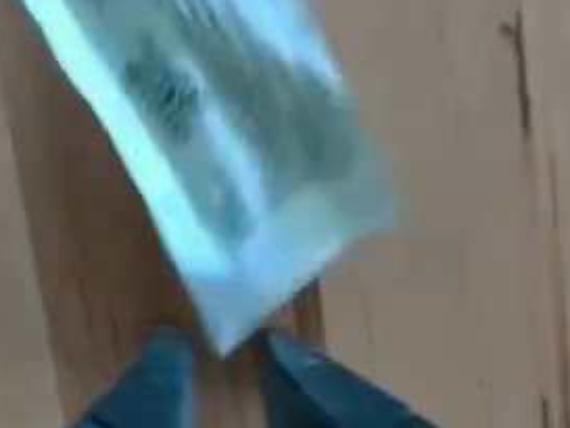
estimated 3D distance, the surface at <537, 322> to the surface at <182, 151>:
2 inches
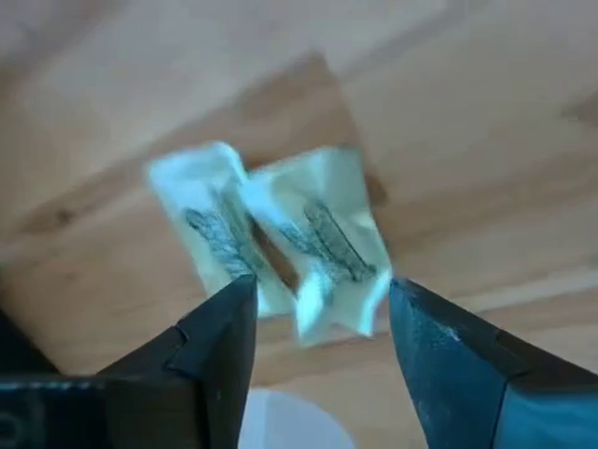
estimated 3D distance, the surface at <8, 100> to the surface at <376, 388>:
6 inches
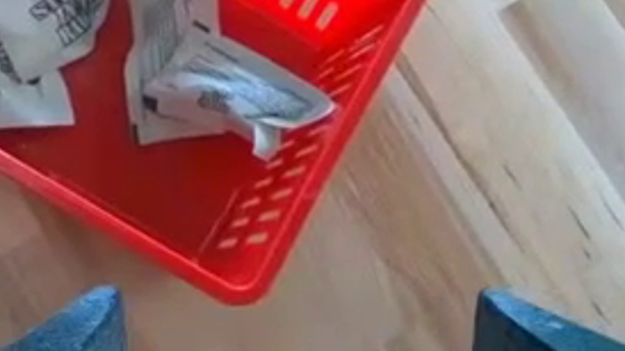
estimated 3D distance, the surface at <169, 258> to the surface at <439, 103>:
5 inches
